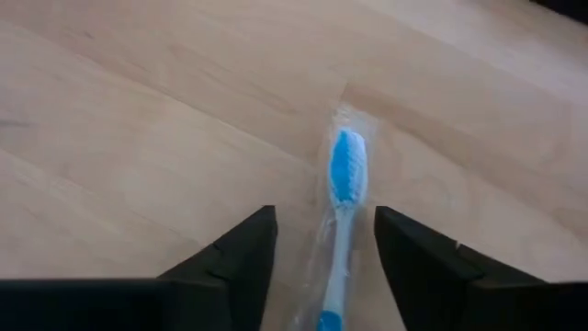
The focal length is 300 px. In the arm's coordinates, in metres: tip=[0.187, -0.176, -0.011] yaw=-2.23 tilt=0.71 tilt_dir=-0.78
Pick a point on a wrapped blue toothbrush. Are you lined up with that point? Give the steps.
Wrapped blue toothbrush: at (344, 179)
Going straight down, the gripper lands at: (324, 217)
Gap right in the image ≈ 0.007 m
Gap up in the image ≈ 0.013 m
Image right, in the arm's axes = (cos(yaw), sin(yaw)) = (cos(-2.23), sin(-2.23)) = (-0.612, -0.790)
Image up, in the arm's axes = (-sin(yaw), cos(yaw)) = (0.790, -0.612)
Move = gap right × image right + gap up × image up = 0.007 × (-0.612, -0.790) + 0.013 × (0.790, -0.612) = (0.006, -0.013) m
Target = tip + move = (0.187, -0.176) + (0.006, -0.013) = (0.193, -0.189) m
Length of the move = √(0.006² + (-0.013)²) = 0.014 m
Lined up (within 0.02 m)? 0.014 < 0.02, so yes
